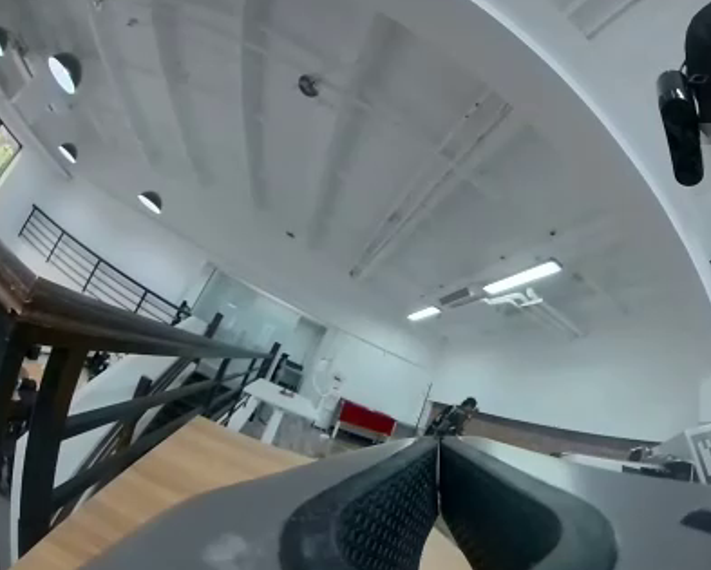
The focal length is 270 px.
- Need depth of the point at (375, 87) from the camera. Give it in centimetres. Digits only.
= 250.5
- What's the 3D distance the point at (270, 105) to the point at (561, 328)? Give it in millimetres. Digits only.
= 5025
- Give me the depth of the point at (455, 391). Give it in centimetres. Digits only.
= 517.2
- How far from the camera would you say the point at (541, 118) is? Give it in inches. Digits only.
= 30.1
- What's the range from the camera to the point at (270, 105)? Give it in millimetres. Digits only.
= 3419
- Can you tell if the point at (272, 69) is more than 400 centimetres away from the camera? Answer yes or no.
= No
